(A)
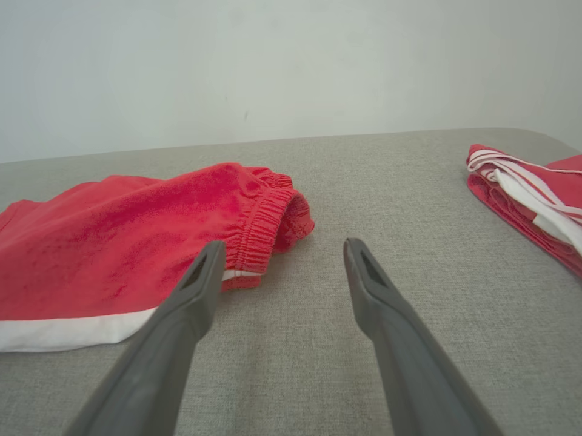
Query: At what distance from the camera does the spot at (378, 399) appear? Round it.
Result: 14 centimeters.
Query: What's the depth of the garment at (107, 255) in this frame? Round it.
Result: The garment at (107, 255) sits about 18 centimeters away.
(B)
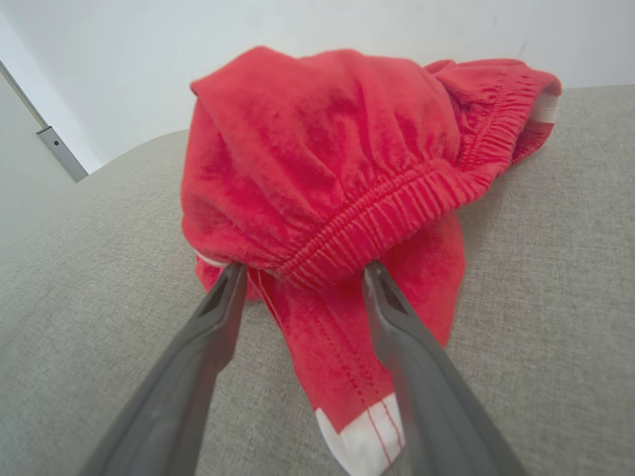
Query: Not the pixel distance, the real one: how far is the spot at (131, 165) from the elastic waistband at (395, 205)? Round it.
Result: About 32 centimeters.
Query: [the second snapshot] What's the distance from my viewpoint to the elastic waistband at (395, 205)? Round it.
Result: Around 11 centimeters.
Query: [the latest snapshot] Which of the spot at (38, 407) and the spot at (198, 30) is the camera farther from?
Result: the spot at (198, 30)
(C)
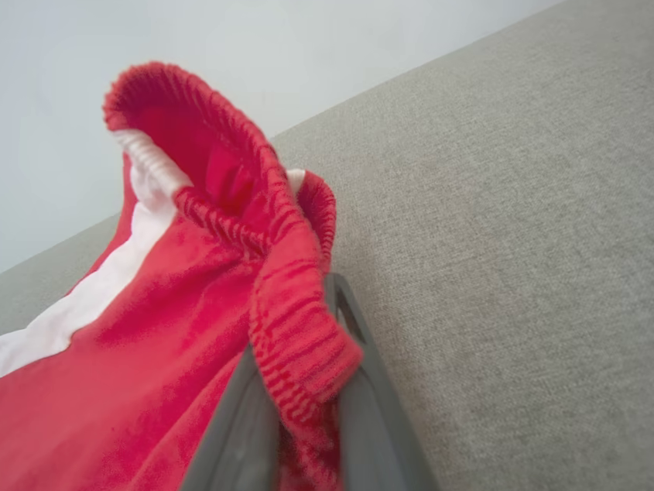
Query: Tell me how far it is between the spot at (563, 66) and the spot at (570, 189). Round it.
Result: Around 11 centimeters, point to point.
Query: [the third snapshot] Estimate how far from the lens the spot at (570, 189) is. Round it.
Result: Estimated at 15 centimeters.
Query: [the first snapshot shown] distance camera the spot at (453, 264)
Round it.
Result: That's 20 centimeters.
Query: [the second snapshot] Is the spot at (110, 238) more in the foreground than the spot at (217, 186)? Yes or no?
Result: no
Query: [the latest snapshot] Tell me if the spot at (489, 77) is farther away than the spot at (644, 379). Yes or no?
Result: yes
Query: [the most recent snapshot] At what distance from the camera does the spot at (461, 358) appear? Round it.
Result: It's about 12 centimeters away.
